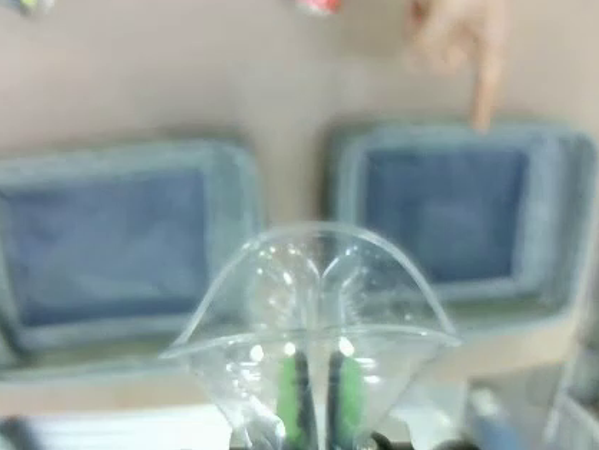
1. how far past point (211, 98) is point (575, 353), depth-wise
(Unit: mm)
1320 mm
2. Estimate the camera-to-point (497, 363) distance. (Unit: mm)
651 mm
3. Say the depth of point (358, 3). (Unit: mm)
494 mm
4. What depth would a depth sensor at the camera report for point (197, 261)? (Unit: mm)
527 mm
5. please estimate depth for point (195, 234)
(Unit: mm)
520 mm
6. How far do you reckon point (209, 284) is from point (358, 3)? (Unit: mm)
322 mm
